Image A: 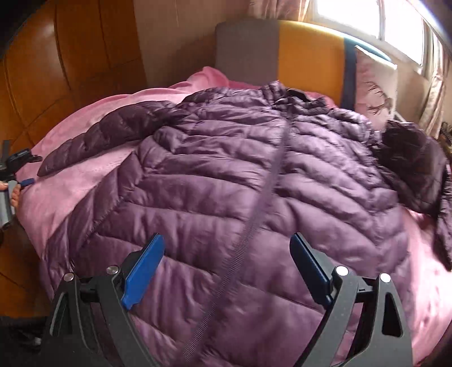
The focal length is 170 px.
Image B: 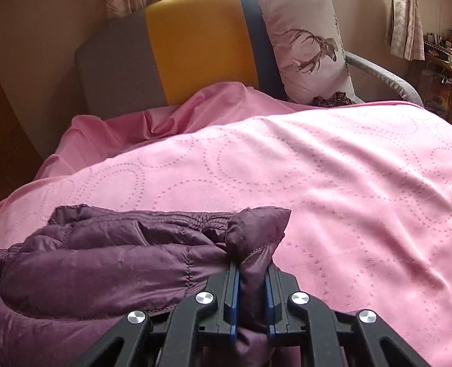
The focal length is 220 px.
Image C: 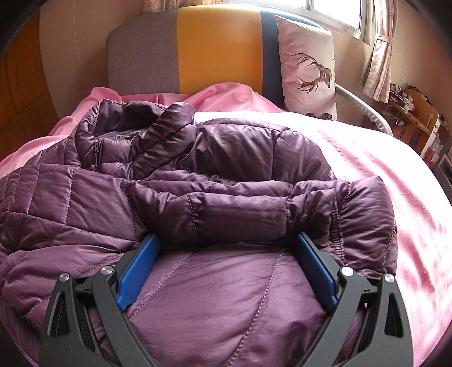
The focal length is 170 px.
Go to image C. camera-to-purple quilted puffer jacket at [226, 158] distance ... 13cm
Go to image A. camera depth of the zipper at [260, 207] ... 16cm
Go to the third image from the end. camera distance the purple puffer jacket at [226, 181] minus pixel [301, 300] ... 9cm
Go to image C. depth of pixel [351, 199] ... 10cm
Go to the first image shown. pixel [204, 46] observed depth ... 94cm
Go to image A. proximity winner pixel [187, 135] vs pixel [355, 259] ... pixel [355, 259]
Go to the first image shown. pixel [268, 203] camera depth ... 17cm
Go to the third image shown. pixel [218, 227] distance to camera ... 10cm
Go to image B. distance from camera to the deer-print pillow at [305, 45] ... 64cm
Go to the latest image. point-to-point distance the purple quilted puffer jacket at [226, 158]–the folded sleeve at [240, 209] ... 5cm
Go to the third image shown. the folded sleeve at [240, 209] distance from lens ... 10cm
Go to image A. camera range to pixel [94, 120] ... 44cm
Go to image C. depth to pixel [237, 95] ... 60cm
